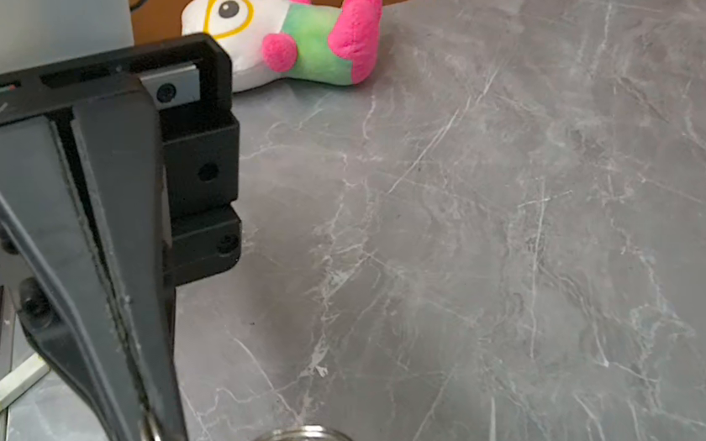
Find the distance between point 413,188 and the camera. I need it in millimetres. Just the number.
466

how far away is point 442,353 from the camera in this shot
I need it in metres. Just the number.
0.366

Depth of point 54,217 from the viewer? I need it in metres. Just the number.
0.103

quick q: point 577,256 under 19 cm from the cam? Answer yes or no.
no

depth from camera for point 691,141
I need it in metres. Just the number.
0.509

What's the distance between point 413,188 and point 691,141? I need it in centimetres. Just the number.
20.0

